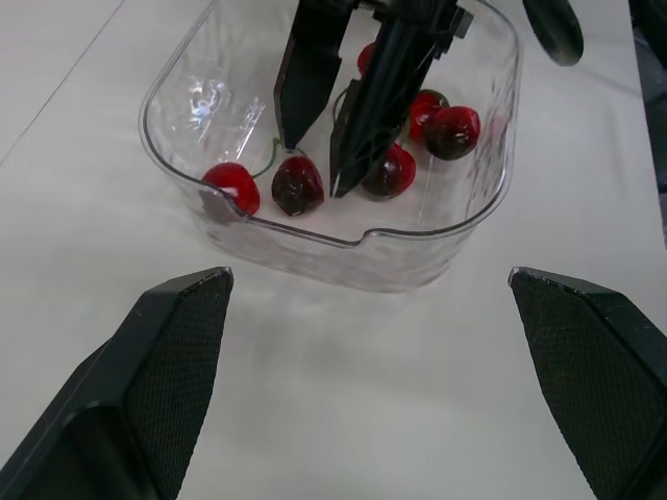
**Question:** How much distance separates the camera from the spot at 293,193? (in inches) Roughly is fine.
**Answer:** 8

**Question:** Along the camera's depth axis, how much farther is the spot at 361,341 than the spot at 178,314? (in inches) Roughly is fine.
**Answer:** 5

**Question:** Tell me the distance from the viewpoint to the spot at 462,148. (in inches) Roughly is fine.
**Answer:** 9

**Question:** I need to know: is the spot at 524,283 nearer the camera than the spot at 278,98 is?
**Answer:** yep

